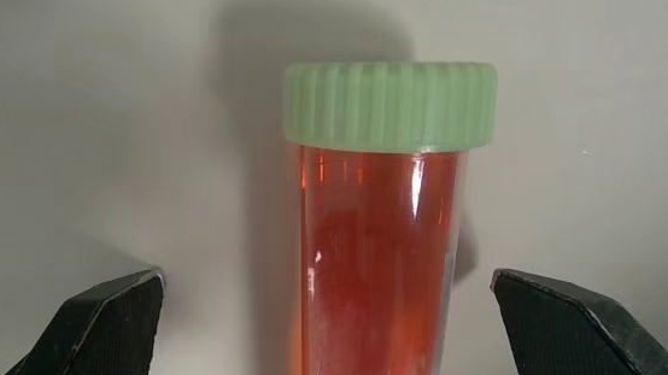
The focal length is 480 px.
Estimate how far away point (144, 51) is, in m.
0.088
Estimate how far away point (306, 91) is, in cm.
7.5
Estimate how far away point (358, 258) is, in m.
0.083
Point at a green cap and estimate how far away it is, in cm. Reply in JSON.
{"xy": [386, 107], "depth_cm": 7.1}
